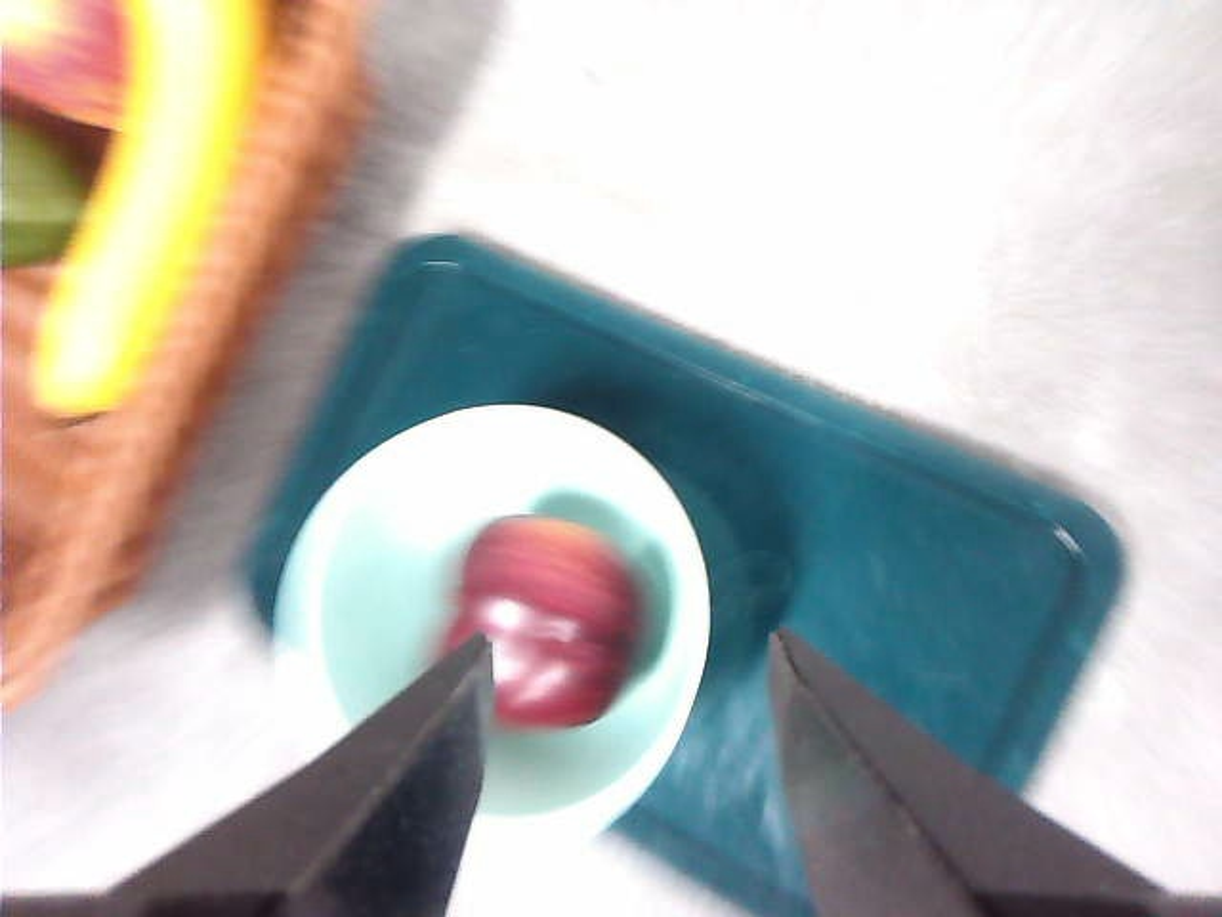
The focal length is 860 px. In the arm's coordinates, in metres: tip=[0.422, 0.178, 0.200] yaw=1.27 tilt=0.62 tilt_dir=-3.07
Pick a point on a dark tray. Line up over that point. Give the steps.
Dark tray: pixel (951, 577)
Spot straight below the gripper: (752, 646)
Gap right in the picture: about 0.062 m
Gap up in the picture: about 0.022 m
Picture right, in the arm's axes = (cos(yaw), sin(yaw)) = (cos(1.27), sin(1.27)) = (0.296, 0.955)
Picture up, in the arm's axes = (-sin(yaw), cos(yaw)) = (-0.955, 0.296)
Move = gap right * picture right + gap up * picture up = 0.062 * (0.296, 0.955) + 0.022 * (-0.955, 0.296) = (-0.003, 0.066) m
New position = tip + move = (0.422, 0.178) + (-0.003, 0.066) = (0.419, 0.244) m
Distance to move = sqrt((-0.003)^2 + 0.066^2) = 0.066 m
Lined up before the move (within 0.02 m)? 0.066 >= 0.02, so no
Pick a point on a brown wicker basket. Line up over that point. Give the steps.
Brown wicker basket: pixel (90, 482)
Spot straight below the gripper: (752, 646)
Gap right in the picture: about -0.197 m
Gap up in the picture: about 0.049 m
Picture right, in the arm's axes = (cos(yaw), sin(yaw)) = (cos(1.27), sin(1.27)) = (0.296, 0.955)
Picture up, in the arm's axes = (-sin(yaw), cos(yaw)) = (-0.955, 0.296)
Move = gap right * picture right + gap up * picture up = -0.197 * (0.296, 0.955) + 0.049 * (-0.955, 0.296) = (-0.105, -0.174) m
New position = tip + move = (0.422, 0.178) + (-0.105, -0.174) = (0.317, 0.004) m
Distance to move = sqrt((-0.105)^2 + (-0.174)^2) = 0.203 m
Lined up before the move (within 0.02 m)? 0.203 >= 0.02, so no
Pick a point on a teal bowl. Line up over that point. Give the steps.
Teal bowl: pixel (371, 574)
Spot straight below the gripper: (752, 646)
Gap right in the picture: about -0.114 m
Gap up in the picture: about 0.021 m
Picture right, in the arm's axes = (cos(yaw), sin(yaw)) = (cos(1.27), sin(1.27)) = (0.296, 0.955)
Picture up, in the arm's axes = (-sin(yaw), cos(yaw)) = (-0.955, 0.296)
Move = gap right * picture right + gap up * picture up = -0.114 * (0.296, 0.955) + 0.021 * (-0.955, 0.296) = (-0.054, -0.103) m
New position = tip + move = (0.422, 0.178) + (-0.054, -0.103) = (0.368, 0.075) m
Distance to move = sqrt((-0.054)^2 + (-0.103)^2) = 0.116 m
Lined up before the move (within 0.02 m)? 0.116 >= 0.02, so no
